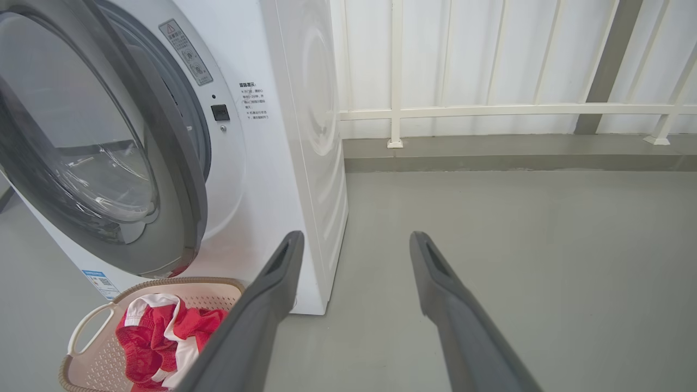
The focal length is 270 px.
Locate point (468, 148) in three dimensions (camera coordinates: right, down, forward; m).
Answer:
(0.475, -0.187, 1.053)

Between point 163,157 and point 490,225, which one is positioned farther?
point 490,225

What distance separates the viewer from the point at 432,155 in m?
1.02

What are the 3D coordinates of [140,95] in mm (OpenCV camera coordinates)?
(-185, -89, 231)

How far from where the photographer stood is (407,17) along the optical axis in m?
0.90

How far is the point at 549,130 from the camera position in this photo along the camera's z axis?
1.09m

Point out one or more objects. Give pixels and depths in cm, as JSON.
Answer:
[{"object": "white railing", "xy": [490, 111], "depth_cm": 101.3}]

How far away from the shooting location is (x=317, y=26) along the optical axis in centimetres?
49.3

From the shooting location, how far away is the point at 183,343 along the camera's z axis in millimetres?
442

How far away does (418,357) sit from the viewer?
0.47 meters

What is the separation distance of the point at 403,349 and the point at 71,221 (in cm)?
62.3

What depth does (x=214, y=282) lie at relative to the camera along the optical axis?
516 mm

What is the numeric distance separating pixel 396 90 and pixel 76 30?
91.6 centimetres

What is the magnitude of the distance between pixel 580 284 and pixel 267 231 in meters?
0.67

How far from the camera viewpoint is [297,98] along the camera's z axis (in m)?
0.39

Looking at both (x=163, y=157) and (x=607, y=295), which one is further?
(x=607, y=295)

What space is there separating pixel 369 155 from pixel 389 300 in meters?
0.60

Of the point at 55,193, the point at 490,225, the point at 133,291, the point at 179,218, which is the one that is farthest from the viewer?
the point at 490,225
